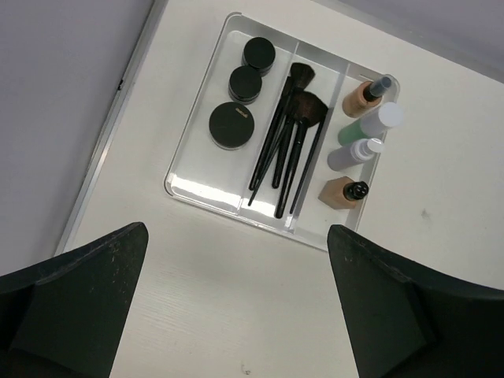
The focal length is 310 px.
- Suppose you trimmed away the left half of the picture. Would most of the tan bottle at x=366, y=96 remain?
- Yes.
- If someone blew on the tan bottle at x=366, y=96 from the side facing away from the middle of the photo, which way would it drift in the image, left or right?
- Left.
